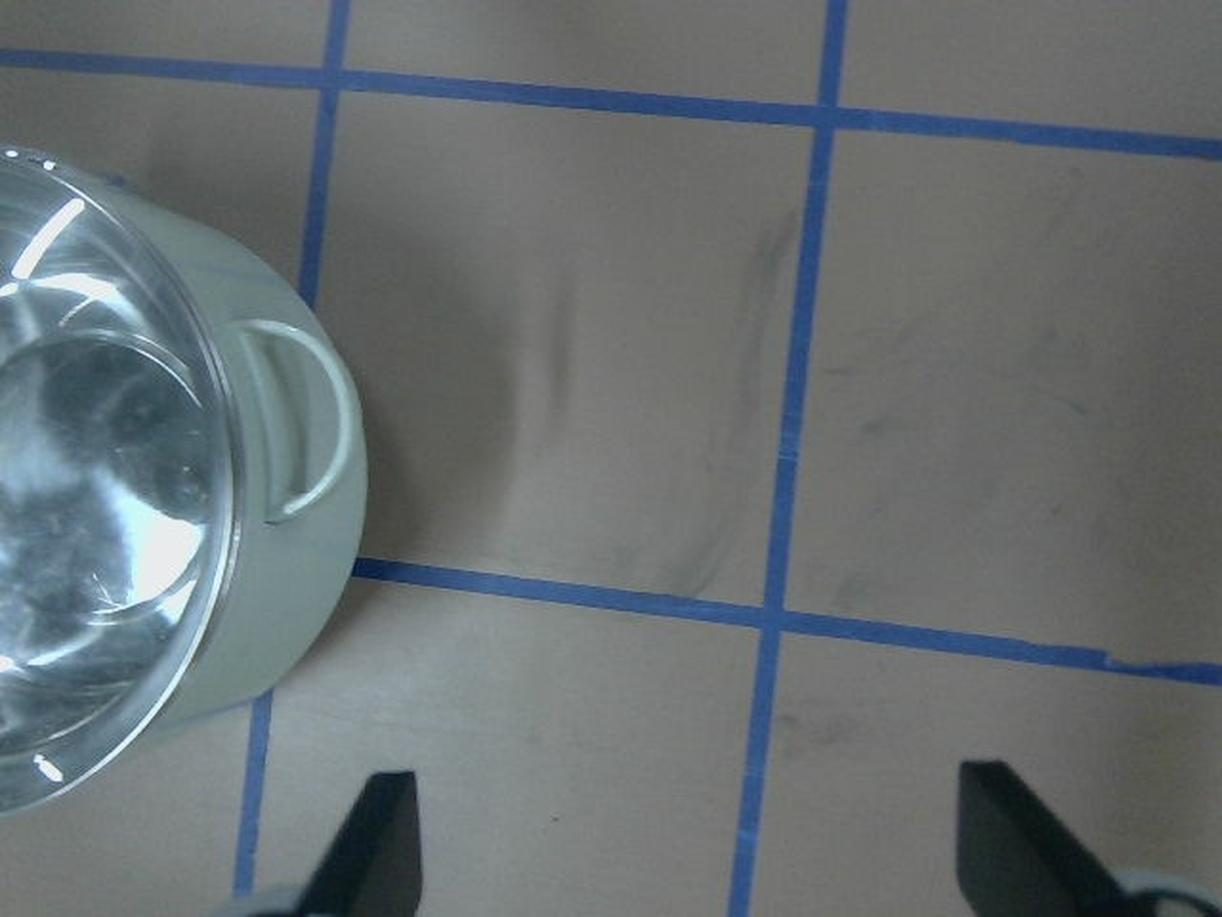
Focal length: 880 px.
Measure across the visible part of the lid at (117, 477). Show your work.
True size ≈ 18.4 cm
Opposite edges: (117, 220), (117, 751)
Apparent size = 751 - 220 = 531 px
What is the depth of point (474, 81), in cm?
42.9
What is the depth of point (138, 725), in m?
0.298
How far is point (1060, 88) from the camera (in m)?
0.406
